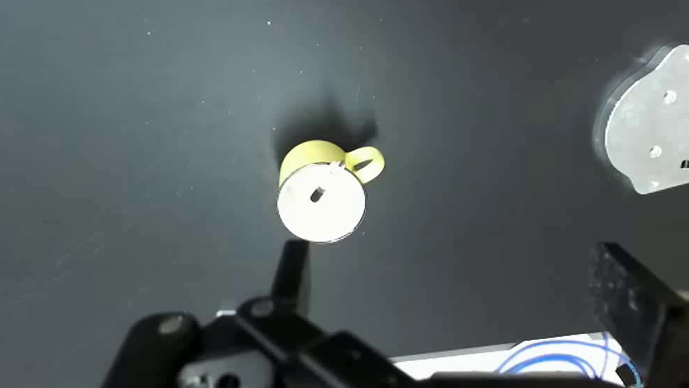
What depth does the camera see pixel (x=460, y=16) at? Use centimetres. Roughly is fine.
56 centimetres

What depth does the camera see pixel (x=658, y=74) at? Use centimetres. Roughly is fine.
59 centimetres

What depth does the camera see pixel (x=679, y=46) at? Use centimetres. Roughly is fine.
58 centimetres

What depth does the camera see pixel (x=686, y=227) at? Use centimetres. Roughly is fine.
73 centimetres

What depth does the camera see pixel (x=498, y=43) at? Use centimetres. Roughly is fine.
58 centimetres

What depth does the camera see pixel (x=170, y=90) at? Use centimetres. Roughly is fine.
56 centimetres

